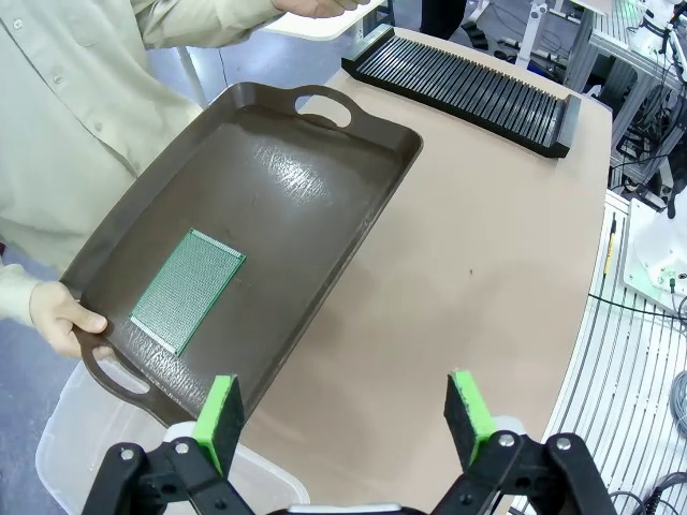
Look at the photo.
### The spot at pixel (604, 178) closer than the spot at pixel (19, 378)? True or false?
True

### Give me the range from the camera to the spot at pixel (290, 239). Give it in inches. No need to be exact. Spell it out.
Sixteen inches

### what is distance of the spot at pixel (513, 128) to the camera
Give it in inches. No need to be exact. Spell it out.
Twenty-five inches

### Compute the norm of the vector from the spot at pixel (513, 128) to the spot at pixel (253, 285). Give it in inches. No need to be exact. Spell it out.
Twenty-two inches

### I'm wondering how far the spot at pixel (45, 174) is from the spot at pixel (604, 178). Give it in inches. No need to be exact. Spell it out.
Thirty-six inches

